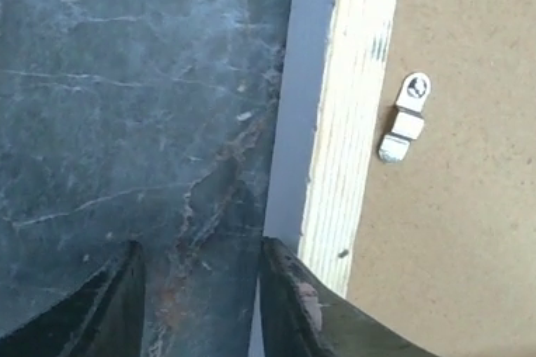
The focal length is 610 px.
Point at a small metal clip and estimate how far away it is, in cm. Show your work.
Position in the image: (402, 135)
Edge pixels: (392, 162), (424, 73)
Size in pixels = √((424 − 392)² + (162 − 73)²) = 95 px
Real size ≈ 2.4 cm
Depth = focal length × real size / size in pixels = 610 × 2.4 / 95 = 15.4 cm
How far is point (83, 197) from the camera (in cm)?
14.4
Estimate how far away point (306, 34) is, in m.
0.141
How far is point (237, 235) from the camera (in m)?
0.159
